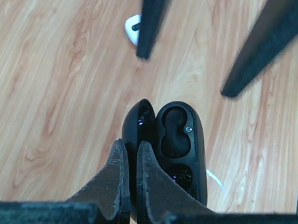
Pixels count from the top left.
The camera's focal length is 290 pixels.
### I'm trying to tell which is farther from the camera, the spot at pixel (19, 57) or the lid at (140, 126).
The spot at pixel (19, 57)

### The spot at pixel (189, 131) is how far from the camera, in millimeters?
About 156 mm

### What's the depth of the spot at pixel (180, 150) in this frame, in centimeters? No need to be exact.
About 15 cm

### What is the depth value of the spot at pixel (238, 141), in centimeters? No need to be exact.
About 42 cm

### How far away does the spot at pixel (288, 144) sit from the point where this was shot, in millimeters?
About 422 mm

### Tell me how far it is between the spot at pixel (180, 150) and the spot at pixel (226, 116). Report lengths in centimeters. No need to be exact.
About 30 cm

